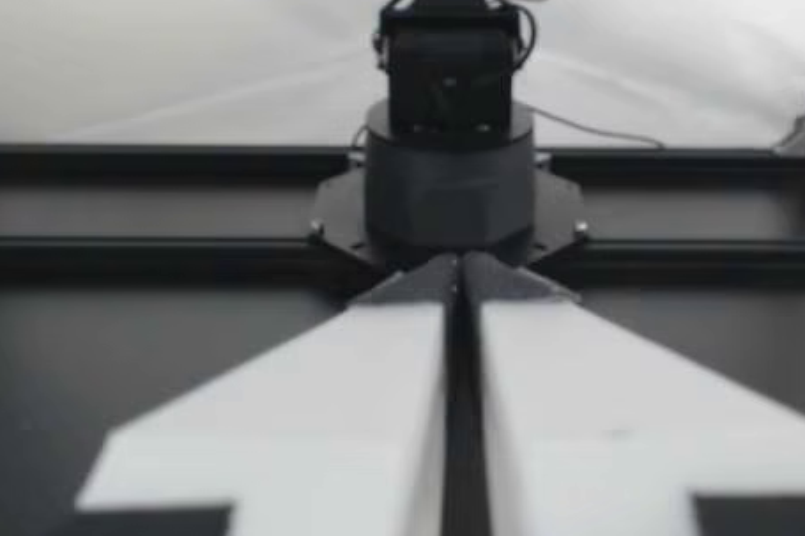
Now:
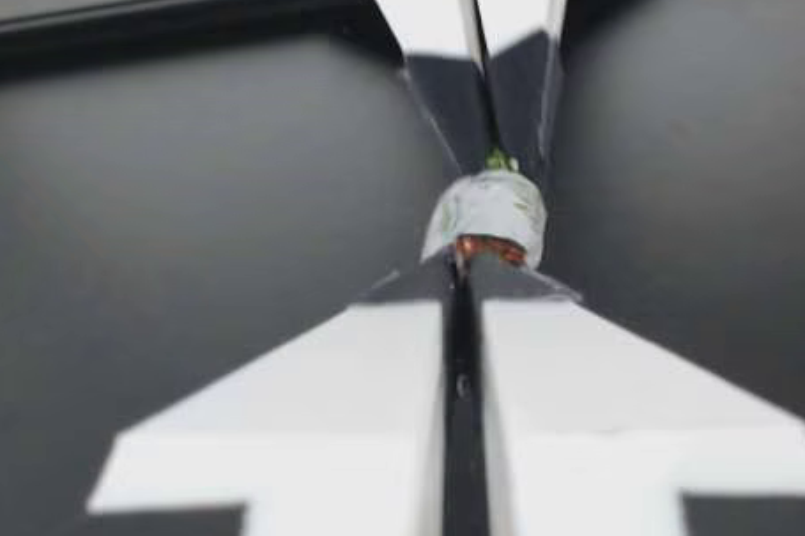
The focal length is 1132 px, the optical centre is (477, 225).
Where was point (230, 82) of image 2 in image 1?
[235, 315]
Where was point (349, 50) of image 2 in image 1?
[334, 305]
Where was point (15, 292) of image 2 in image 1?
[41, 452]
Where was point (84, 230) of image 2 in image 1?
[103, 413]
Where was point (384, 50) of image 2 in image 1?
hidden
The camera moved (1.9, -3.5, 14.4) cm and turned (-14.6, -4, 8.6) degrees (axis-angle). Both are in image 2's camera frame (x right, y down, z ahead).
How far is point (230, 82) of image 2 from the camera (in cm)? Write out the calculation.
Match in image 1: (235, 315)
Lens distortion: small
Corrected for the turn = (235, 315) rotated by (14.6, 4, -8.6) degrees = (309, 55)
Parallax in x = 309 - 230 = 79 px
Pixels from centre = 309 - 477 = -168 px
Depth = (focal length * move right - pixels from centre * move ahead) / parallax = (1132 * 1.9 - (-168) * 14.4) / 79 = (2150.8 - (-2419.2)) / 79 = 4570 / 79 = 57.8 cm
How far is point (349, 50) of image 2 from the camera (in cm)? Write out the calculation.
Match in image 1: (334, 305)
Lens distortion: small
Corrected for the turn = (334, 305) rotated by (14.6, 4, -8.6) degrees = (404, 30)
Parallax in x = 404 - 349 = 55 px
Pixels from centre = 404 - 477 = -73 px
Depth = (focal length * move right - pixels from centre * move ahead) / parallax = (1132 * 1.9 - (-73) * 14.4) / 55 = (2150.8 - (-1051.2)) / 55 = 3202 / 55 = 58.2 cm
